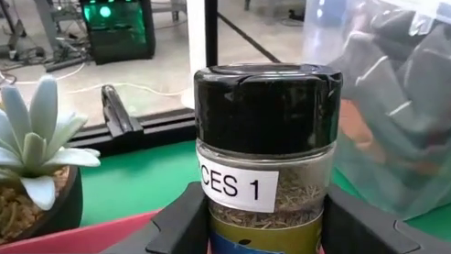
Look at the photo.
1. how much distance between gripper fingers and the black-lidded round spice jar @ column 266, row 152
approximately 40 mm
